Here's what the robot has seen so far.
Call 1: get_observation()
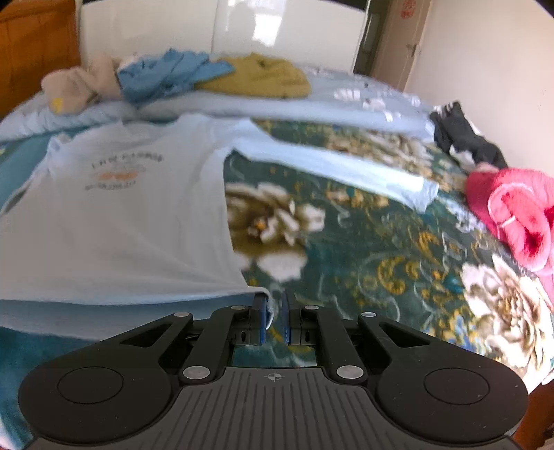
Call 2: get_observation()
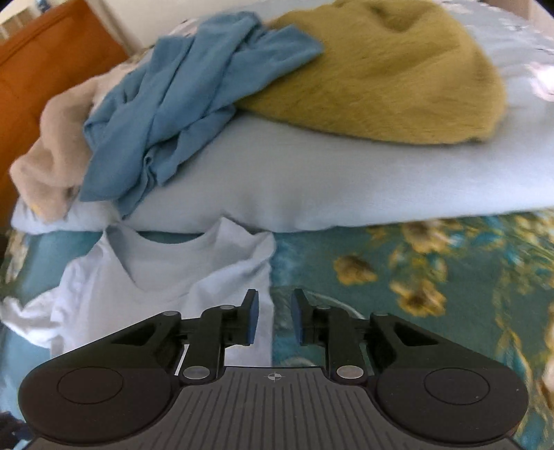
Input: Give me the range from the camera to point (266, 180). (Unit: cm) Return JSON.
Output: {"value_cm": 20.5}
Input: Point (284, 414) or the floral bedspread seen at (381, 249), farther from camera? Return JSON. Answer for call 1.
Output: {"value": "floral bedspread seen at (381, 249)"}
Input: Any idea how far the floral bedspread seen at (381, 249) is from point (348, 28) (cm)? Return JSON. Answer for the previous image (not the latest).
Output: {"value_cm": 193.3}
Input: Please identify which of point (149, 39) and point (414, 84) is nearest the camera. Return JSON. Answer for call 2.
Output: {"value": "point (414, 84)"}
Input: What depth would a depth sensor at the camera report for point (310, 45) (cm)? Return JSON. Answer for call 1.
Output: {"value_cm": 148.0}
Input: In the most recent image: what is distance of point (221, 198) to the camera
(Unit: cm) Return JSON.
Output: {"value_cm": 21.6}
